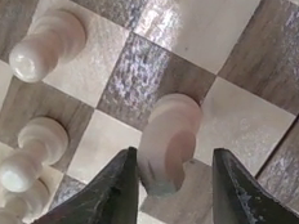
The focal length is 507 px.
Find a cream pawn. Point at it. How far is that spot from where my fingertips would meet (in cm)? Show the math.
Where the fingertips would meet: pixel (175, 161), depth ≈ 14.9 cm
Cream pawn: pixel (168, 130), depth ≈ 14.0 cm
Forward = object depth - fingertip depth = 14.0 - 14.9 = -0.9 cm
Right of the fingertips ≈ -0.2 cm
Down from the fingertips ≈ -1.0 cm
Distance = √(forward² + right² + down²) = √((-0.9)² + (-0.2)² + (-1.0)²) = 1.4 cm
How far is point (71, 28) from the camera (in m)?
0.151
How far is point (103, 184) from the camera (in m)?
0.110
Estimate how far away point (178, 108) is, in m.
0.156
